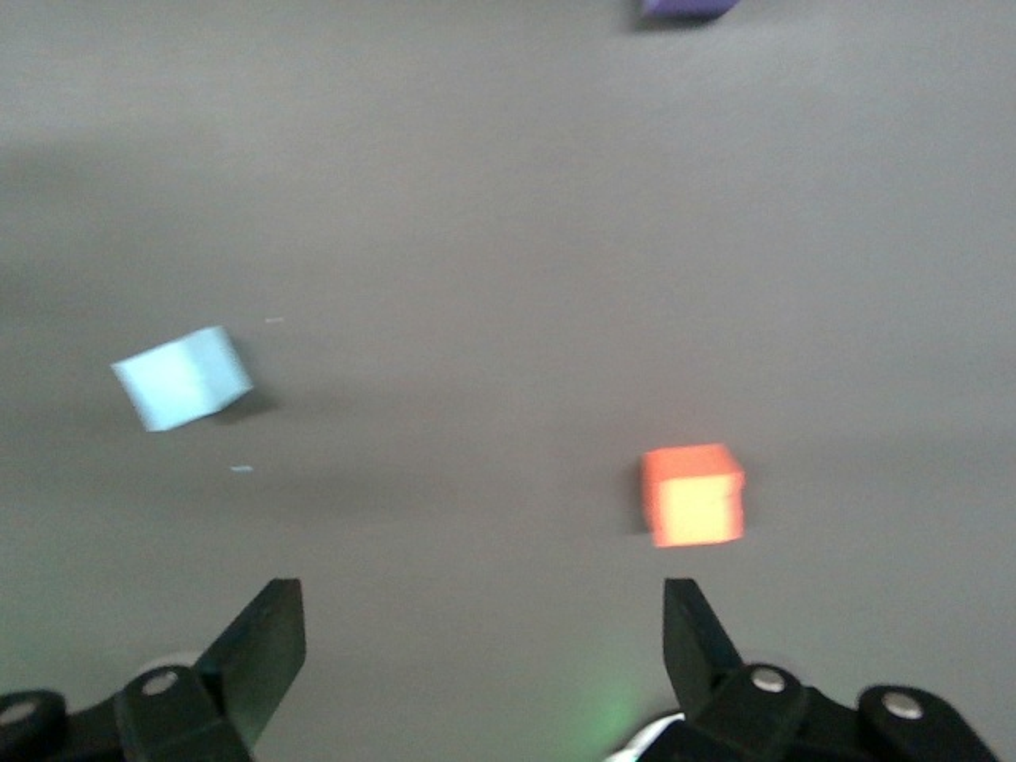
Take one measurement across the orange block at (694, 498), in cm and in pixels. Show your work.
True size ~ 8.3 cm
Opposite edges: (691, 447), (698, 543)
Size in pixels = sqrt((698 - 691)**2 + (543 - 447)**2) = 96 px
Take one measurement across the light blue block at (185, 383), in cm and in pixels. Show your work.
True size ~ 6.3 cm
Opposite edges: (169, 343), (198, 417)
Size in pixels = sqrt((198 - 169)**2 + (417 - 343)**2) = 79 px
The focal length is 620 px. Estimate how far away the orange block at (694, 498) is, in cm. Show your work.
Distance = focal length * true size / size in pixels = 620 * 8.3 / 96 = 53.6 cm
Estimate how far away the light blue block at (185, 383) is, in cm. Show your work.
Distance = focal length * true size / size in pixels = 620 * 6.3 / 79 = 49.4 cm
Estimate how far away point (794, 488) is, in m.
0.567
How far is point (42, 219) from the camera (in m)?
0.517
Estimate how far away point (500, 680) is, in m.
0.640
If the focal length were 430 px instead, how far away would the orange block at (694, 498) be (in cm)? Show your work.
Distance = focal length * true size / size in pixels = 430 * 8.3 / 96 = 37.2 cm
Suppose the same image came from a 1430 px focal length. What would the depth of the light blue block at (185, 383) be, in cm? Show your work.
Distance = focal length * true size / size in pixels = 1430 * 6.3 / 79 = 114.0 cm
